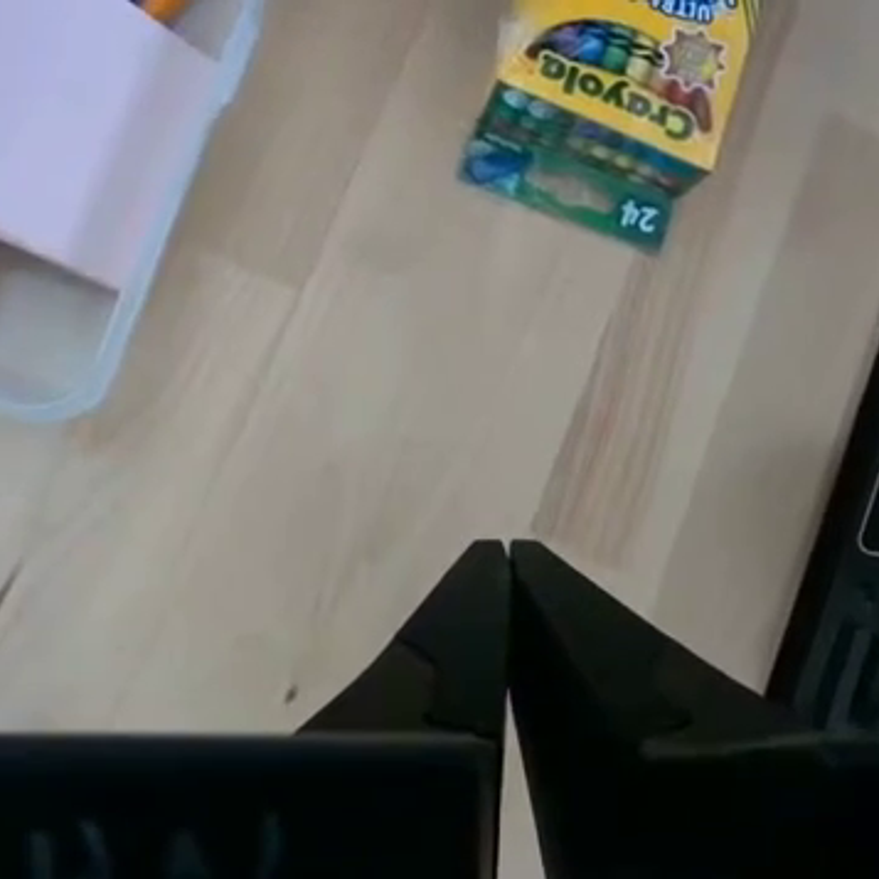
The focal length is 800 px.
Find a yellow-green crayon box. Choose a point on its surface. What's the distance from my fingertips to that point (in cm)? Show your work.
Where the fingertips would meet: pixel (502, 589), depth ≈ 11.0 cm
Yellow-green crayon box: pixel (621, 72), depth ≈ 23.9 cm
Ahead = object depth − fingertip depth = 23.9 − 11.0 = 12.9 cm
Right of the fingertips ≈ 4.8 cm
Down from the fingertips ≈ -13.3 cm
Distance = √(ahead² + right² + down²) = √(12.9² + 4.8² + (-13.3)²) = 19.1 cm
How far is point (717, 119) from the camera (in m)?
0.24
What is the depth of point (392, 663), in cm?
7.1
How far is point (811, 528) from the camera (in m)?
0.28
